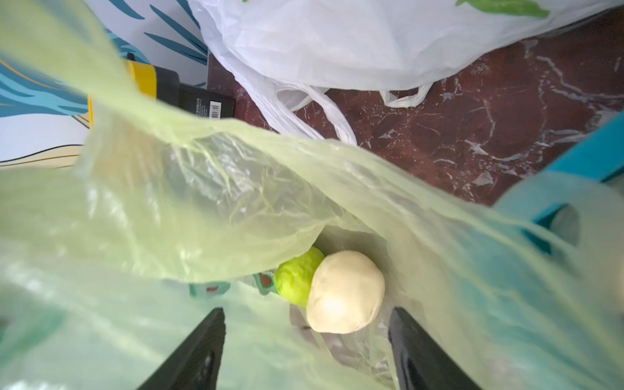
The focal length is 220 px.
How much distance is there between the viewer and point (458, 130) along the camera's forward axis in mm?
202

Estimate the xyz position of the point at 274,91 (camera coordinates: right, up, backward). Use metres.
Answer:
(-0.047, 0.121, -0.277)

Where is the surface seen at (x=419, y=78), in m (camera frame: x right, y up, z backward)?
(0.083, 0.085, -0.176)

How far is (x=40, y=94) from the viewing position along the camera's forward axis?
346mm

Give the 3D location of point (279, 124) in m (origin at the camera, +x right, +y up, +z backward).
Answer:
(-0.037, 0.074, -0.252)

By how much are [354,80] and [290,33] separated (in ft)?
0.194

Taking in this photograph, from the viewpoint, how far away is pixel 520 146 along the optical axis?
17.9 centimetres

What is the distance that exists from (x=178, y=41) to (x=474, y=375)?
655mm

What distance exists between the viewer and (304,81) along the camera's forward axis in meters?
0.196

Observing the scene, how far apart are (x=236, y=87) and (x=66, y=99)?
288mm

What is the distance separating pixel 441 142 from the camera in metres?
0.211

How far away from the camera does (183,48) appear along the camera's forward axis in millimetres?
472

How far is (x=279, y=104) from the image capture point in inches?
10.23

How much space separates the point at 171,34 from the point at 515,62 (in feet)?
1.849

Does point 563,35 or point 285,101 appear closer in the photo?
point 563,35

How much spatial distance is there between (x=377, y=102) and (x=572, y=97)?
5.55 inches

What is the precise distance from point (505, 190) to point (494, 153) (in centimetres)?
3.0

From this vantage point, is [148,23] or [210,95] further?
[148,23]

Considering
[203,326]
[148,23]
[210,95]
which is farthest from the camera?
[148,23]

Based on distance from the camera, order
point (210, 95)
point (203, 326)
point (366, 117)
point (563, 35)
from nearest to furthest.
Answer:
point (203, 326)
point (563, 35)
point (366, 117)
point (210, 95)

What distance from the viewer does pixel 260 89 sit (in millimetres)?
279

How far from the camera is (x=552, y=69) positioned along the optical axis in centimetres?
16.4

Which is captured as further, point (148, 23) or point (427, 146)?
point (148, 23)
